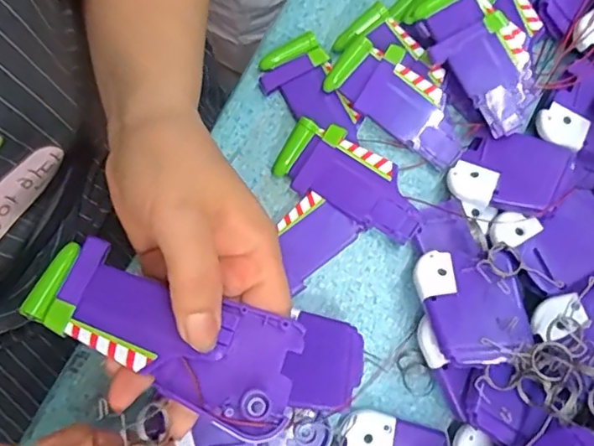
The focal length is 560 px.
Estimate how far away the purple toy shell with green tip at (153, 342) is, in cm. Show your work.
Edge pixels: (41, 275), (288, 415)
Actual size: about 12.5 cm
Size in pixels = sqrt((288 - 41)^2 + (415 - 275)^2) = 284 px
Distance from the camera = focal length * actual size / size in pixels = 560 * 12.5 / 284 = 24.6 cm
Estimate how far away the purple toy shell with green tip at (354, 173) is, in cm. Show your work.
Edge pixels: (282, 148), (419, 219)
Actual size: about 9.1 cm
Size in pixels = sqrt((419 - 282)^2 + (219 - 148)^2) = 154 px
Distance from the camera = focal length * actual size / size in pixels = 560 * 9.1 / 154 = 33.1 cm
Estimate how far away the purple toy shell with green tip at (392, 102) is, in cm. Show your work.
Edge pixels: (334, 63), (460, 150)
Actual size: about 9.2 cm
Size in pixels = sqrt((460 - 334)^2 + (150 - 63)^2) = 153 px
Distance from the camera = focal length * actual size / size in pixels = 560 * 9.2 / 153 = 33.7 cm
